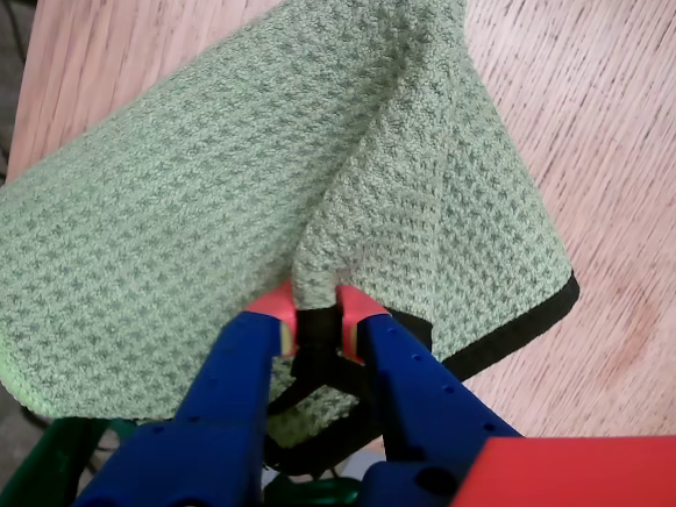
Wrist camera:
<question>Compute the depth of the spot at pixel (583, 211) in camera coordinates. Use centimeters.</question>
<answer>24.3</answer>
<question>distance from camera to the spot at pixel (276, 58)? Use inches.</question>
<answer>7.6</answer>
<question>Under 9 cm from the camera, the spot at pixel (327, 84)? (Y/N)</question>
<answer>N</answer>
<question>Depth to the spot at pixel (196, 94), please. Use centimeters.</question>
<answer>19.4</answer>
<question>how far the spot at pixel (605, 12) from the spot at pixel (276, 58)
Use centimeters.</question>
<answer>9.8</answer>
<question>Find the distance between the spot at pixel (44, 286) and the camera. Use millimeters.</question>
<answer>195</answer>
